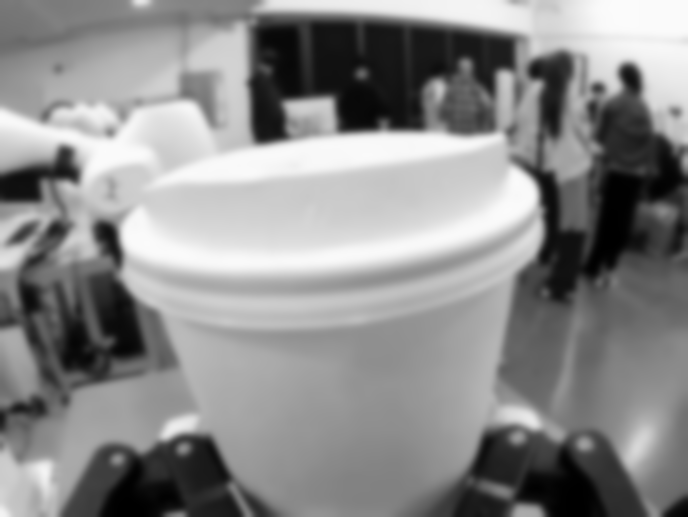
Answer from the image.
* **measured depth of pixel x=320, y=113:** 16 feet
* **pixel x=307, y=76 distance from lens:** 21 feet
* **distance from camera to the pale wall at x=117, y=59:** 17 feet
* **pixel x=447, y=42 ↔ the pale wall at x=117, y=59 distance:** 17 feet
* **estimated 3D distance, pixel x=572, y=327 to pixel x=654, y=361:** 2 feet
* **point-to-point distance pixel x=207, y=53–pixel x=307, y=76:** 5 feet
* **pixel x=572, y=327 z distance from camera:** 8 feet
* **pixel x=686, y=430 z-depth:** 5 feet
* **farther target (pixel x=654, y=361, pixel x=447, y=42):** pixel x=447, y=42
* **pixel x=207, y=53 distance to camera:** 19 feet
